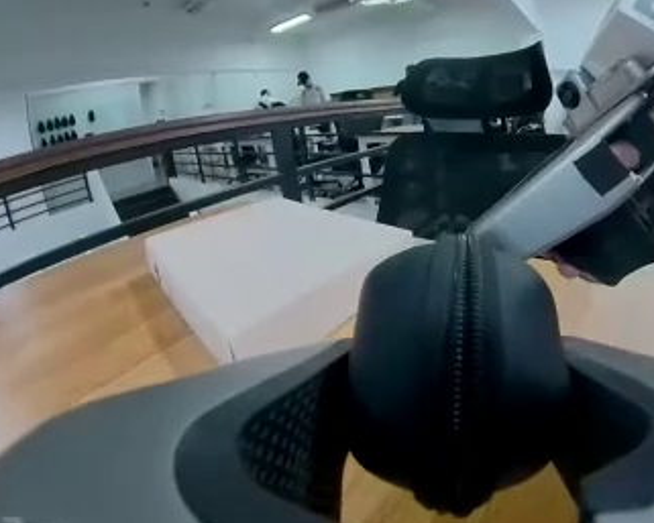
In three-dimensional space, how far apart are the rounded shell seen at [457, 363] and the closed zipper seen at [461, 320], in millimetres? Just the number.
13
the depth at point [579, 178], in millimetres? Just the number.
89
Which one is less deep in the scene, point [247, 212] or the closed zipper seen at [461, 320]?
closed zipper seen at [461, 320]
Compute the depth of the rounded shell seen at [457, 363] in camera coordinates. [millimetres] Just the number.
81
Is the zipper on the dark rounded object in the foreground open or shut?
The zipper is shut.
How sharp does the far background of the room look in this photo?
Soft and somewhat blurry.
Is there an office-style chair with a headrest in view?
Yes, there is.
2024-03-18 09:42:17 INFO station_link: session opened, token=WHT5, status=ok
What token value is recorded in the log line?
WHT5
